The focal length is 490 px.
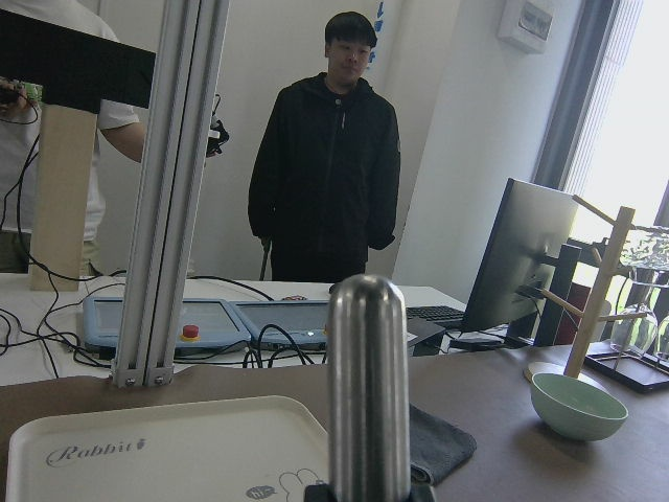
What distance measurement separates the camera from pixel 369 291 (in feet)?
0.427

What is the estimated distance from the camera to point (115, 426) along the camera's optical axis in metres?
0.504

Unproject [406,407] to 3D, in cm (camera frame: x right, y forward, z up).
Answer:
(1.9, 13.2, -4.2)

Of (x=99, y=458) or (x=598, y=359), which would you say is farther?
(x=598, y=359)

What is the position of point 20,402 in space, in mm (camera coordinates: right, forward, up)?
(-329, 506, -155)

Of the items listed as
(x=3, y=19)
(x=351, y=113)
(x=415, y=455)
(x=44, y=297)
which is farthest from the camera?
(x=351, y=113)

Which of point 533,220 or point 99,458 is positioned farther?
point 533,220

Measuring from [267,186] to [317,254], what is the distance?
0.278 metres

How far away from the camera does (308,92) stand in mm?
1531

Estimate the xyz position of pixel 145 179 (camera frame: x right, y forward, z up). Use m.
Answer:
(-0.205, 0.528, 0.081)

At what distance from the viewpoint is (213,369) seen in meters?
0.660

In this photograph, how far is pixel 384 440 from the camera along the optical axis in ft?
0.407

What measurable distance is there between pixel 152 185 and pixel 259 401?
28.6cm

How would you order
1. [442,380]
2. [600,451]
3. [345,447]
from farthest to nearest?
[442,380], [600,451], [345,447]

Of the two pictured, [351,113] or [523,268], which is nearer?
[523,268]

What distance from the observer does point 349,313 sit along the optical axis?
12.9 centimetres

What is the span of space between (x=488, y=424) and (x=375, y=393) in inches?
25.03

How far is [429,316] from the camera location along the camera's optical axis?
1.370 m

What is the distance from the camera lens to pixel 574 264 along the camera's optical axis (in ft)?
3.576

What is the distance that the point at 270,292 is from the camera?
53.35 inches

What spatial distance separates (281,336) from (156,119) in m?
0.596

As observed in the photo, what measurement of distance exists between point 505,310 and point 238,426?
719 mm

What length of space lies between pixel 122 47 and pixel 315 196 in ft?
2.331
